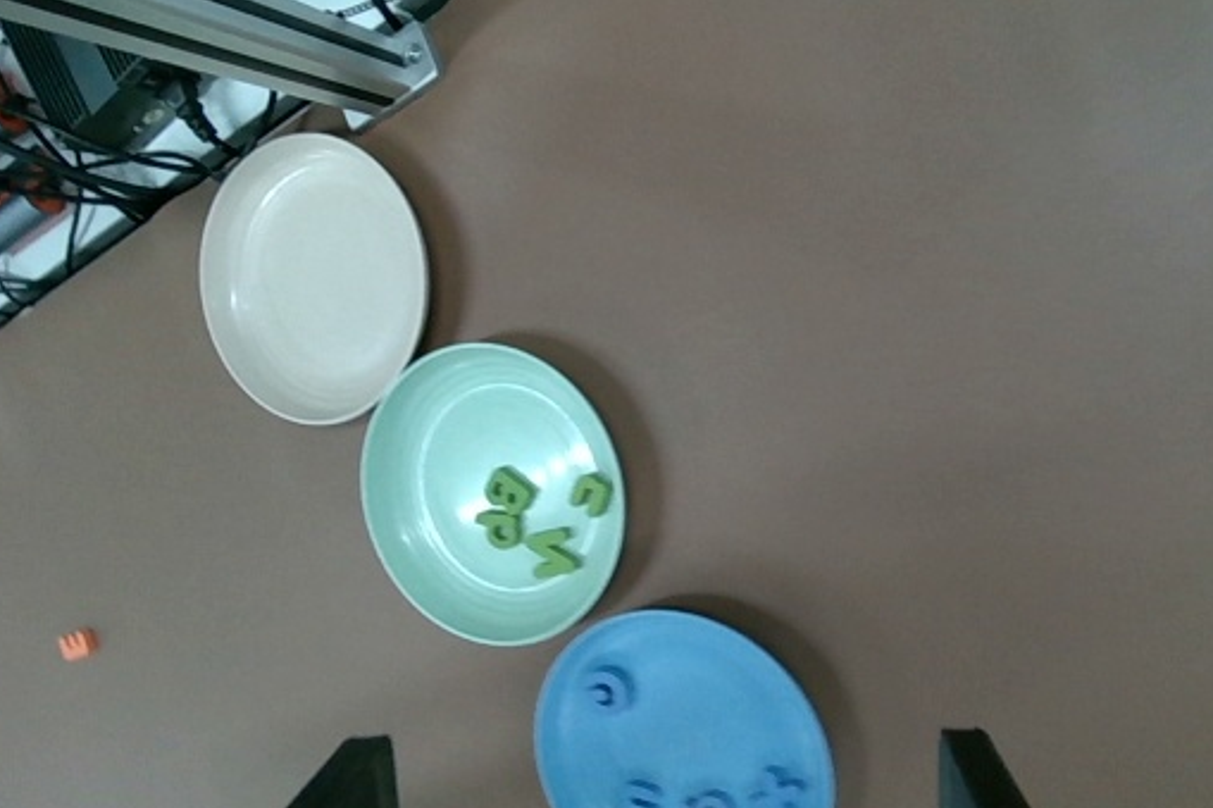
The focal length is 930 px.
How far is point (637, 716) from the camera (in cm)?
59.9
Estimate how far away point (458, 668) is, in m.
0.651
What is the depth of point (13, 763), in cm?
84.1
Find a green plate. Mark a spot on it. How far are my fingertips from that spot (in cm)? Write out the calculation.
Where the fingertips would meet: at (671, 744), depth ≈ 16.4 cm
Green plate: at (492, 470), depth ≈ 61.4 cm
Forward = object depth - fingertip depth = 61.4 - 16.4 = 45.0 cm
Right of the fingertips ≈ -14.9 cm
Down from the fingertips ≈ -1.9 cm
Straight-line distance = √(forward² + right² + down²) = √(45.0² + (-14.9)² + (-1.9)²) = 47.4 cm
